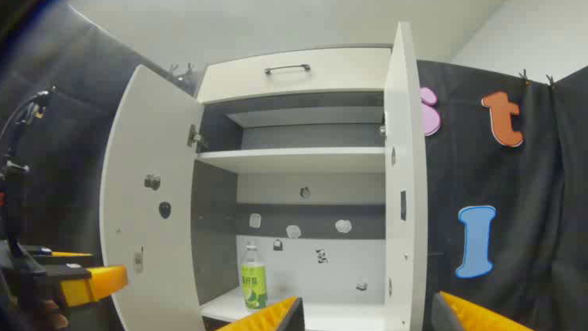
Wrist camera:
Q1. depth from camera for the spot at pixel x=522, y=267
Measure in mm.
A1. 624 millimeters

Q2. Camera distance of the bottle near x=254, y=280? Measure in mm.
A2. 578 millimeters

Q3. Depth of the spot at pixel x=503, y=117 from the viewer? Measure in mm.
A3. 779 millimeters

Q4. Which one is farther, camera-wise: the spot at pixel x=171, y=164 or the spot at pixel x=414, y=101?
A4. The spot at pixel x=171, y=164

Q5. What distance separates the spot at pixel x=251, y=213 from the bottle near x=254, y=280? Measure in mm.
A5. 292 millimeters

